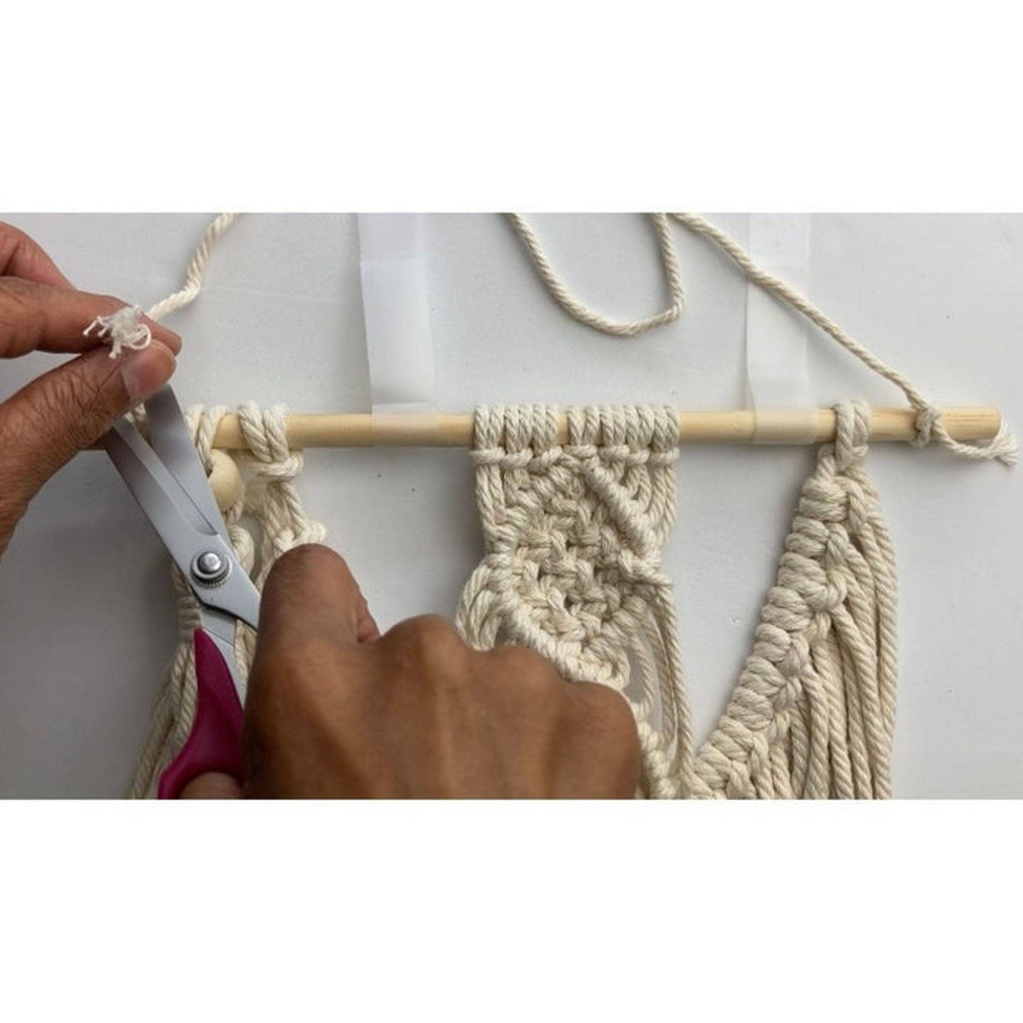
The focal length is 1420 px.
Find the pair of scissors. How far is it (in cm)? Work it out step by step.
Location: (203, 571)
Opposite edges: (158, 392), (232, 776)
Size in the image = √((232 - 158)² + (776 - 392)²) = 391 px
True size ≈ 9.5 cm
Depth = focal length × true size / size in the image = 1420 × 9.5 / 391 = 34.5 cm
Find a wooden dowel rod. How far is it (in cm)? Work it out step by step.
Location: (691, 425)
Opposite edges: (219, 431), (998, 425)
Size in the image = √((998 - 219)² + (431 - 425)²) = 779 px
True size ≈ 20.0 cm
Depth = focal length × true size / size in the image = 1420 × 20.0 / 779 = 36.5 cm
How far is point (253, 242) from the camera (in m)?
0.374
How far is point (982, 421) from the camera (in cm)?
37.2
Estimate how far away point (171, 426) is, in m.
0.348
